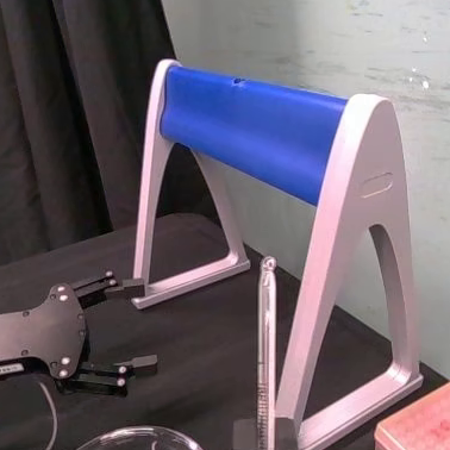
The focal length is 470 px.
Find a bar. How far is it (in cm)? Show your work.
Location: (255, 132)
Endpoints: (233, 167), (258, 82)
Size in pixels = √((258 − 233)² + (167 − 82)²) = 89 px
Actual size ≈ 7.1 cm
Distance from the camera = focal length × actual size ÷ size in pixels = 470 × 7.1 ÷ 89 = 37.5 cm
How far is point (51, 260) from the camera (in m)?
0.707
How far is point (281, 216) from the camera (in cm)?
110.5
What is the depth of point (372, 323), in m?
0.935
